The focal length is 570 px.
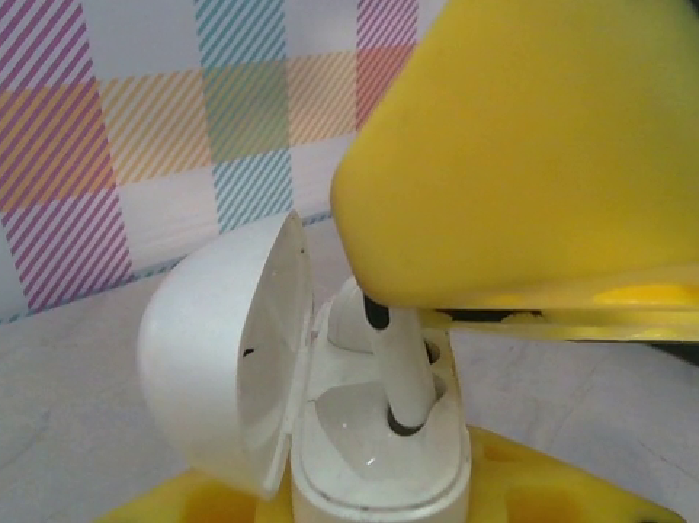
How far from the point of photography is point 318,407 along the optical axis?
66 mm

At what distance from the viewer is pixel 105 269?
51.0 centimetres

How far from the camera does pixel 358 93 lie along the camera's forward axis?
24.30 inches

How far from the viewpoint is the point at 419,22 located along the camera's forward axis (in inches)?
24.90

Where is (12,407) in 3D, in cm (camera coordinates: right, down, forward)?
(-21.5, 9.3, 37.4)

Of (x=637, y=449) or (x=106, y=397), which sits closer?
(x=637, y=449)

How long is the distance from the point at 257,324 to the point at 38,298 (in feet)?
1.599

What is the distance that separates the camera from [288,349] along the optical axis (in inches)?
2.86

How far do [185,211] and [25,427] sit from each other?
9.32 inches

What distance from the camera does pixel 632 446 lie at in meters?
0.350

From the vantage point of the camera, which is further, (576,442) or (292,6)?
(292,6)

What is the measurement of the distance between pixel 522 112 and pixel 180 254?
1.767 feet

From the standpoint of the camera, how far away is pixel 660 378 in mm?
404

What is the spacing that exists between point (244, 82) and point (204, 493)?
0.502 meters

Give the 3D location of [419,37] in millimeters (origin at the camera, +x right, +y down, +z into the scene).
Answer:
(80, -256, 640)

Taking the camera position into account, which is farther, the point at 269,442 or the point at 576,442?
the point at 576,442

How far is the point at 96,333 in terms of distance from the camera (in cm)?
44.2

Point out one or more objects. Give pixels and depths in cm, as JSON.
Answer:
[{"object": "open white charging case", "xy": [382, 488], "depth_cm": 5.7}]
